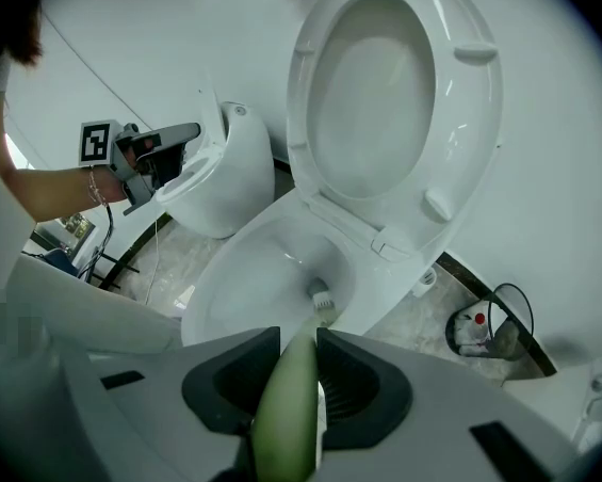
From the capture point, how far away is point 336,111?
0.834ft

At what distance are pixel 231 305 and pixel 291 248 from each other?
0.224 m

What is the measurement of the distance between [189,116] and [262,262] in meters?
1.256

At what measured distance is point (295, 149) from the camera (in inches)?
13.30

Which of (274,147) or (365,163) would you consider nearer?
(365,163)

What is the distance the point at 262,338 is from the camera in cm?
8.4

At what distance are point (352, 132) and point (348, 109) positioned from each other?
0.043 metres

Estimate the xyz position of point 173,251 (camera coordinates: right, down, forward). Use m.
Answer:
(-0.955, 0.065, 1.015)

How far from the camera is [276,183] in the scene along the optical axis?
1145 millimetres

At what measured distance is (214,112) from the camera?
1.740 ft

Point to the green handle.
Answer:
[287, 427]

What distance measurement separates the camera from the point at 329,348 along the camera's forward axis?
8.4 centimetres

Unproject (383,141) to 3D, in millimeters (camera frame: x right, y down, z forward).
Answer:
(138, -169, 234)

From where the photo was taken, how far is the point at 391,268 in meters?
0.277

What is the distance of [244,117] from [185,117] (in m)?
0.739

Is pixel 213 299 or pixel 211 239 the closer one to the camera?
pixel 213 299

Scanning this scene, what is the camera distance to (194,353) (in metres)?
0.058

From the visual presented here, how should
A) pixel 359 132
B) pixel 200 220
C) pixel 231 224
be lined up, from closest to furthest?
pixel 359 132 → pixel 200 220 → pixel 231 224
